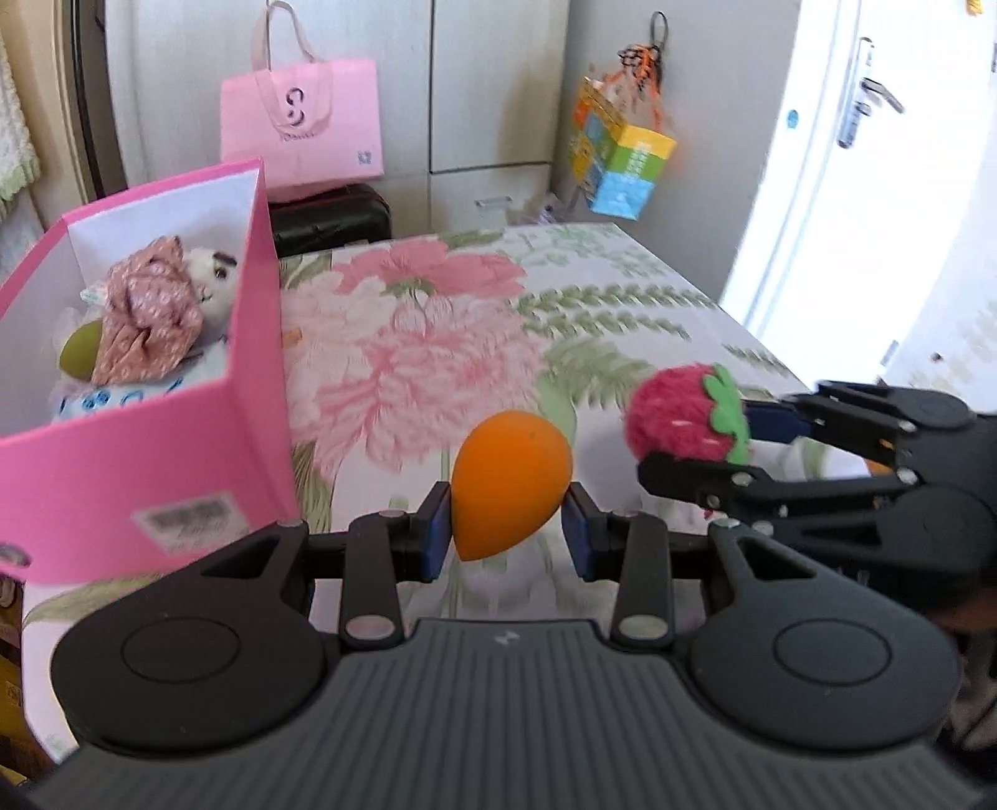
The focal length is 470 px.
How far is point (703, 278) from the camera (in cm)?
77.4
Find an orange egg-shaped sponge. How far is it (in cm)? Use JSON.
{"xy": [510, 479], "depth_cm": 13.8}
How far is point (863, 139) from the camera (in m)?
0.56
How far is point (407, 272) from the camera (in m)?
0.39
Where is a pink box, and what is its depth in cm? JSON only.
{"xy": [129, 462], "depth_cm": 12.4}
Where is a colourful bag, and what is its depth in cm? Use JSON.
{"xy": [617, 159], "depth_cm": 74.1}
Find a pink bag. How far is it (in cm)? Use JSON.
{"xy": [310, 119], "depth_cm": 71.1}
